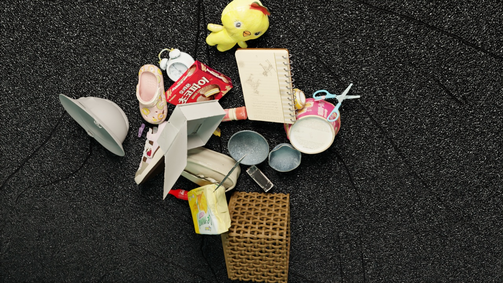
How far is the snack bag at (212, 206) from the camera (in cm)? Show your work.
Edge pixels: (205, 185), (214, 234)
Physical size across the view ≈ 17.0 cm
Size in the image = √((214 − 205)² + (234 − 185)²) = 50 px
Focal length ≈ 360 px
Depth = focal length × physical size ÷ size in the image = 360 × 17.0 ÷ 50 = 122.4 cm
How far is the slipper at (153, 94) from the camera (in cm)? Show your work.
Edge pixels: (146, 64), (155, 124)
Physical size across the view ≈ 19.0 cm
Size in the image = √((155 − 146)² + (124 − 64)²) = 61 px
Depth = focal length × physical size ÷ size in the image = 360 × 19.0 ÷ 61 = 112.1 cm
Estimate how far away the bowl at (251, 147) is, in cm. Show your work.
Edge pixels: (227, 147), (269, 147)
Physical size across the view ≈ 13.9 cm
Size in the image = 269 − 227 = 42 px
Depth = focal length × physical size ÷ size in the image = 360 × 13.9 ÷ 42 = 119.1 cm
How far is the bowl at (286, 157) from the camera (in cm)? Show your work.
Edge pixels: (268, 156), (301, 156)
Physical size across the view ≈ 11.0 cm
Size in the image = 301 − 268 = 33 px
Depth = focal length × physical size ÷ size in the image = 360 × 11.0 ÷ 33 = 120.0 cm
